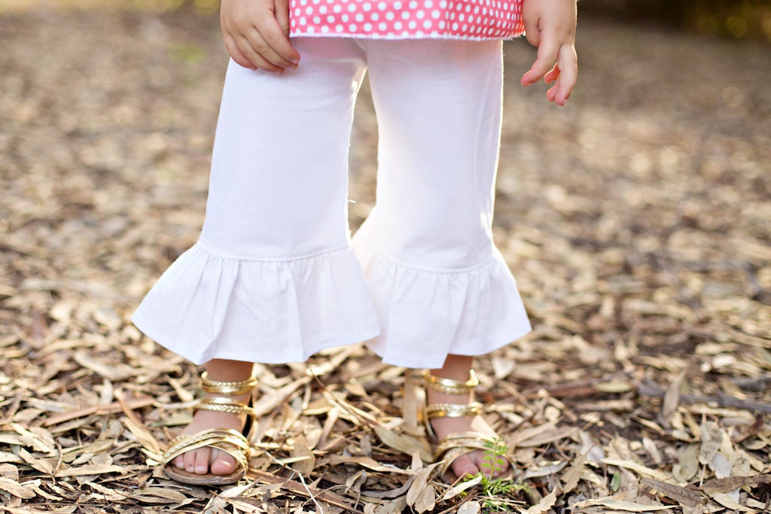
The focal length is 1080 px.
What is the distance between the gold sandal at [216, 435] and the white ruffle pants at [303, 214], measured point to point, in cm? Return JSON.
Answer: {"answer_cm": 21.0}
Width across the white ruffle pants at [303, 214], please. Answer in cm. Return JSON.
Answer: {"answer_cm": 35.7}
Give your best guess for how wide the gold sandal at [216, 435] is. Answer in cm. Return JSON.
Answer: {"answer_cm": 6.0}
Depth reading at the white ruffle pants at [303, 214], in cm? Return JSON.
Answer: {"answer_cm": 91.0}
